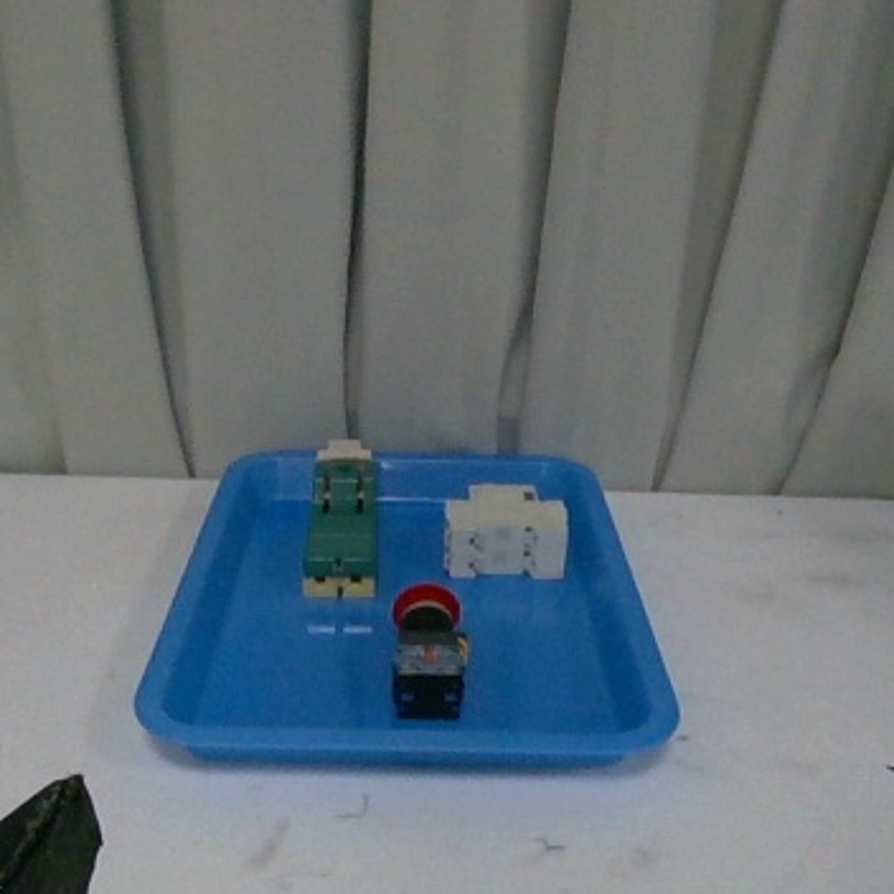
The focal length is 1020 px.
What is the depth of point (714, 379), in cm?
69.9
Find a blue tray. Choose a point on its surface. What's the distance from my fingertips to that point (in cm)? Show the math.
Where the fingertips would meet: pixel (486, 790), depth ≈ 10.2 cm
Blue tray: pixel (265, 674), depth ≈ 55.5 cm
Forward = object depth − fingertip depth = 55.5 − 10.2 = 45.3 cm
Right of the fingertips ≈ -8.1 cm
Down from the fingertips ≈ 3.2 cm
Distance = √(forward² + right² + down²) = √(45.3² + (-8.1)² + 3.2²) = 46.1 cm
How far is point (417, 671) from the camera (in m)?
0.507
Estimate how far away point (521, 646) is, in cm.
58.2
